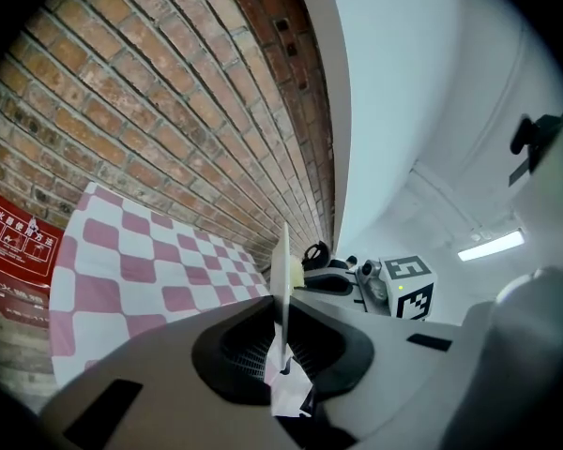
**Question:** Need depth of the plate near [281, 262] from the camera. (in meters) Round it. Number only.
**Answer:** 0.11

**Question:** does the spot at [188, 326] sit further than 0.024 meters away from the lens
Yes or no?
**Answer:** Yes

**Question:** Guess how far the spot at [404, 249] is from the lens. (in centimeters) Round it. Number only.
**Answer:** 249

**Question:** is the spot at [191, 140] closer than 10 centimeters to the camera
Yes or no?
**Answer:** No

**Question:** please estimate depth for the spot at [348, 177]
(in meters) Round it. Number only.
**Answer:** 0.64

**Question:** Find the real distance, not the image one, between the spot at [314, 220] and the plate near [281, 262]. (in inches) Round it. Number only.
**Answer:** 44

